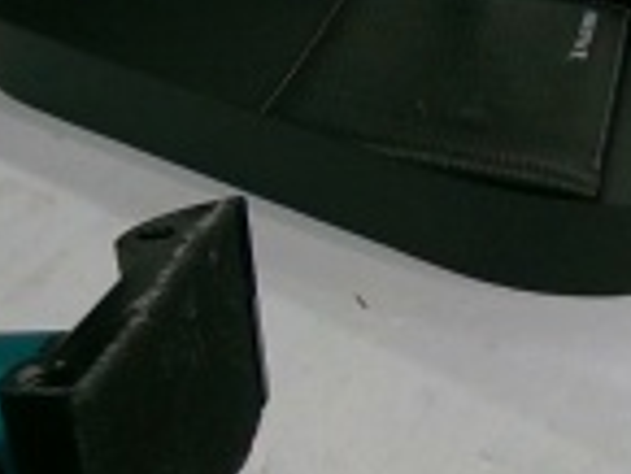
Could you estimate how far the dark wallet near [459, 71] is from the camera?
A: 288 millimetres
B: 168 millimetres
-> A: 288 millimetres
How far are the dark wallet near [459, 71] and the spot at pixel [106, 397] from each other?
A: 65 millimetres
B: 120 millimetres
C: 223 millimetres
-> C: 223 millimetres
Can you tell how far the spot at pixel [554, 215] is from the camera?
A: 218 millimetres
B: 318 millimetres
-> A: 218 millimetres
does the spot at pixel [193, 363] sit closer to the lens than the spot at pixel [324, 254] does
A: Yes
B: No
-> A: Yes
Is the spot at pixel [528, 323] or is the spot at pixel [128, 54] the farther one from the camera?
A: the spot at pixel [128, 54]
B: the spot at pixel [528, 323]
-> A: the spot at pixel [128, 54]
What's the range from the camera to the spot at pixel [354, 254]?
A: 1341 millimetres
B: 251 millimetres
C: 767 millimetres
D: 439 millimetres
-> B: 251 millimetres
